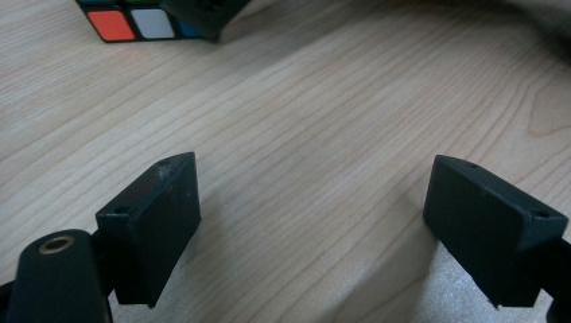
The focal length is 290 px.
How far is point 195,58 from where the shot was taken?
0.440ft

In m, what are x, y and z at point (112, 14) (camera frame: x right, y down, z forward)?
(-0.074, -0.064, 0.125)

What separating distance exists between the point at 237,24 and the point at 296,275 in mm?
120

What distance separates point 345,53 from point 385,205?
0.244 feet

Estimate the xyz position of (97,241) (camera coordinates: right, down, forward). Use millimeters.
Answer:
(-40, 17, 62)

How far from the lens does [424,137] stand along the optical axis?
0.115m

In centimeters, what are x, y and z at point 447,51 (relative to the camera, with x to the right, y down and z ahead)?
(7.8, -5.2, 13.7)

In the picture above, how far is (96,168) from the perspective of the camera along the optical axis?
0.355 feet

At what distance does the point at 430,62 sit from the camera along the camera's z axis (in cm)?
13.4

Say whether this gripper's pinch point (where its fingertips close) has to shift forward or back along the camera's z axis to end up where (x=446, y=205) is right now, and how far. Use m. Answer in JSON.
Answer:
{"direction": "back", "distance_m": 0.033}

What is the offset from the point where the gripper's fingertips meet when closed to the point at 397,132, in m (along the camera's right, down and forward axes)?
(0.035, -0.018, 0.004)

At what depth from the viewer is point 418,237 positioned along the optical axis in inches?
3.84

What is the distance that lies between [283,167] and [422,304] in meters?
0.063

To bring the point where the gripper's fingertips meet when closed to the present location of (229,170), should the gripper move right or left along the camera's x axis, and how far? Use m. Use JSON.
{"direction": "left", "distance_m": 0.031}

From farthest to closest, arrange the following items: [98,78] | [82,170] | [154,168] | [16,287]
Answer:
[98,78] → [82,170] → [154,168] → [16,287]

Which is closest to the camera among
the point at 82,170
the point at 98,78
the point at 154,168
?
the point at 154,168

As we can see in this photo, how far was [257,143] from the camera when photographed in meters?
0.114

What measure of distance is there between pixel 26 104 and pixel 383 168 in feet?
0.487

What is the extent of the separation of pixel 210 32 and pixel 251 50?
20mm

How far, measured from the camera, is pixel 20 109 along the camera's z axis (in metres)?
0.120

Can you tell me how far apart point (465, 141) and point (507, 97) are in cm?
3.3

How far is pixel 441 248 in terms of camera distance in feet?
0.315

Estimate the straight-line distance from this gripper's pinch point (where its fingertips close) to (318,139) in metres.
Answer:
0.016

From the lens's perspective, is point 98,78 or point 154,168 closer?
point 154,168

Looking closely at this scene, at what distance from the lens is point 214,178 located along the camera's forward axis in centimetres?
10.7

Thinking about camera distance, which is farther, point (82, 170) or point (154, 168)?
point (82, 170)
